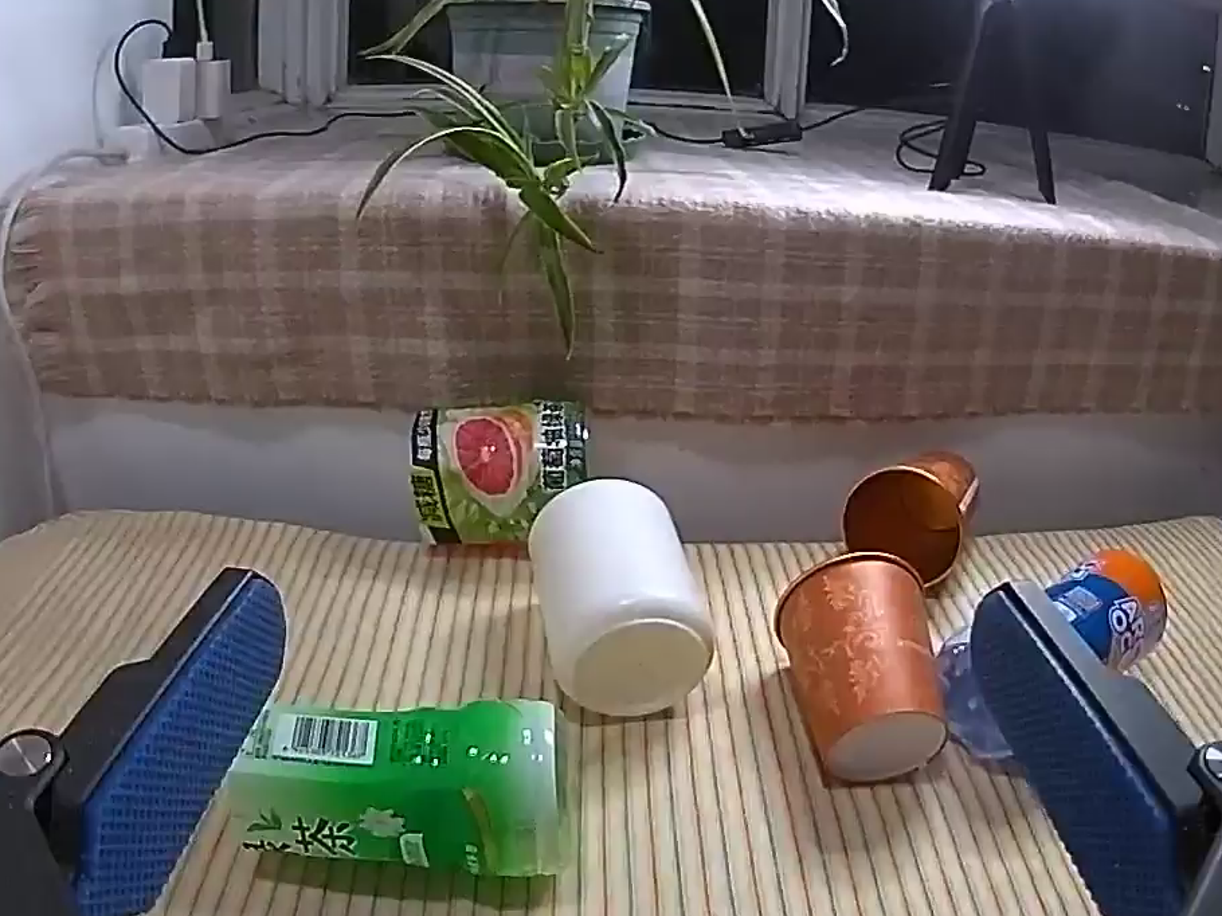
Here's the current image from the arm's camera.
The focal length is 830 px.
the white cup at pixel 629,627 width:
6.6 centimetres
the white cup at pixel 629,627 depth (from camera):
31.3 centimetres
